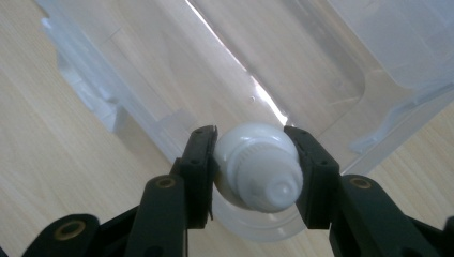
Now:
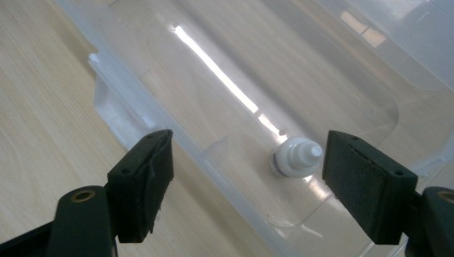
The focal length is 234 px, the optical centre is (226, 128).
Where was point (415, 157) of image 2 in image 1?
[373, 129]
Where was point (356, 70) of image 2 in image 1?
[330, 39]
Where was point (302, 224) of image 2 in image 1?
hidden
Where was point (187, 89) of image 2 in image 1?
[159, 52]
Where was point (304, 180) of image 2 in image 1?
hidden
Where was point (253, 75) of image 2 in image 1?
[226, 40]
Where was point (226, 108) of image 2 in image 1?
[197, 73]
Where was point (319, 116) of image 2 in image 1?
[288, 85]
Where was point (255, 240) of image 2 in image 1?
[218, 196]
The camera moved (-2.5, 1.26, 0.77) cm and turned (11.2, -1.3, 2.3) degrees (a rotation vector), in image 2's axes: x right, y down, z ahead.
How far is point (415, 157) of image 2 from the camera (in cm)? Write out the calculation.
In image 1: (373, 129)
Lens distortion: small
Corrected for the turn = (373, 129) rotated by (-11.2, 1.3, -2.3) degrees = (384, 169)
Shift in x = 384 − 415 = -31 px
Pixels from centre = 384 − 226 = 158 px
Depth = (focal length × move right − pixels from centre × move ahead) / shift = (234 × (-2.5) − 158 × 0.77) / (-31) = (-585 − 121.66) / (-31) = -706.66 / (-31) = 22.8 cm
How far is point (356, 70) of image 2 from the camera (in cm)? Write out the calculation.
In image 1: (330, 39)
Lens distortion: small
Corrected for the turn = (330, 39) rotated by (-11.2, 1.3, -2.3) degrees = (328, 84)
Shift in x = 328 − 356 = -28 px
Pixels from centre = 328 − 226 = 102 px
Depth = (focal length × move right − pixels from centre × move ahead) / shift = (234 × (-2.5) − 102 × 0.77) / (-28) = (-585 − 78.54) / (-28) = -663.54 / (-28) = 23.7 cm
